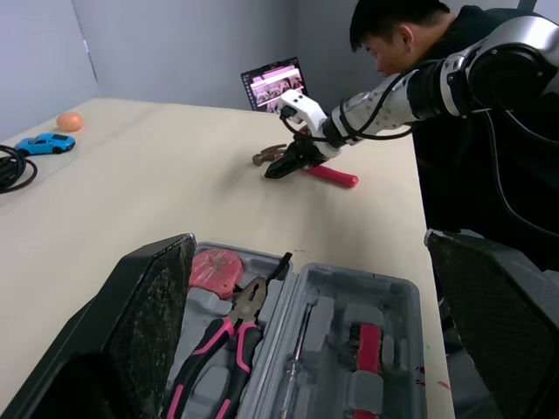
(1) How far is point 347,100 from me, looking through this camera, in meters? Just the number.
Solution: 0.456
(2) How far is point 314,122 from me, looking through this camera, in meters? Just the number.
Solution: 0.474
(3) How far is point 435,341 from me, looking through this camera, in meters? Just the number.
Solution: 0.307
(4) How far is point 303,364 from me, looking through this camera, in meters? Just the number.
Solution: 0.281
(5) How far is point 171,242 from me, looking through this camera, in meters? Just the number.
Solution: 0.085
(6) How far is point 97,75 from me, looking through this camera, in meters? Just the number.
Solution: 0.919
